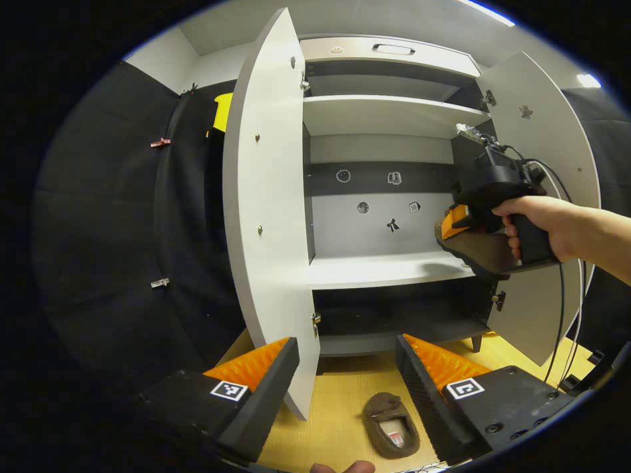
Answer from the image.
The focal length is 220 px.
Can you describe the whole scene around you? You are facing a white cabinet with dark inner panels, open doors and mostly empty shelves, with a few small outlined stickers on its back panel. On the right, a person's hand works a black and orange gripper holding a brown slipper, and a similar slipper lies on the light wooden floor. Dark cloth hangs on the left, and your own gripper's black and orange jaws are at the bottom of the view.
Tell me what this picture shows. A white cabinet with its doors open stands in front of you, with one brown slipper on the floor and another held in a hand-held gripper at the right.
Find the depth of the point at <272, 184>. In cm, please. No need to be exact. About 24 centimeters.
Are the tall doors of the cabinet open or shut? Wide open
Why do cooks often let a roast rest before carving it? Resting helps the meat keep more of its juices when it is cut.
